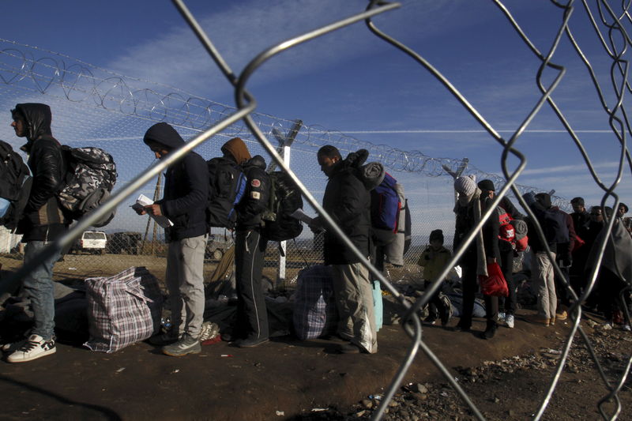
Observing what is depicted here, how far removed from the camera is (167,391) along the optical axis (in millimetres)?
2635

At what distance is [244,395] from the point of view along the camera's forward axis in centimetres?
262

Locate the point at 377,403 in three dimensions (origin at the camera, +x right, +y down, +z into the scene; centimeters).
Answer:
(38, 119, 274)

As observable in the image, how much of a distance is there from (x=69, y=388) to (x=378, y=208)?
8.82 feet

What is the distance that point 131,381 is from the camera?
279cm

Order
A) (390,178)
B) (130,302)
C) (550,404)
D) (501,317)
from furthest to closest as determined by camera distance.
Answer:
(501,317) > (390,178) > (130,302) > (550,404)

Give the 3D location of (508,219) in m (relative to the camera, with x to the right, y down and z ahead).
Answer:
(2.06, 0.09, 4.75)

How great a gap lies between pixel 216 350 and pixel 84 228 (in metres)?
3.24

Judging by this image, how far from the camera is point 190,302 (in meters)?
3.38

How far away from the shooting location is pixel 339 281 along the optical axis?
145 inches

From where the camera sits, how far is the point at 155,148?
134 inches

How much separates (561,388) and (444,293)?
251cm

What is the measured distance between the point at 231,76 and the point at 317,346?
337 cm

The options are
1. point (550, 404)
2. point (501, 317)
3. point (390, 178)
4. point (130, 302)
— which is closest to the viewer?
point (550, 404)

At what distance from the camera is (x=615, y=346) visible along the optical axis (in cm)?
480

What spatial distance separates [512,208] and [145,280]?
4070mm

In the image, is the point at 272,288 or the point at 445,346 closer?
the point at 445,346

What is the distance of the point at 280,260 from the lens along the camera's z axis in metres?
5.69

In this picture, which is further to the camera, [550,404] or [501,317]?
[501,317]

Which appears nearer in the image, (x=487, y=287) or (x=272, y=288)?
(x=487, y=287)

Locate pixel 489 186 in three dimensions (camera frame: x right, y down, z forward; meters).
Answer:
(1.91, -0.26, 4.88)

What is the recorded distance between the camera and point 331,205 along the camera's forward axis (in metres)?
3.62

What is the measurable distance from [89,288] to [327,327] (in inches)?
78.3
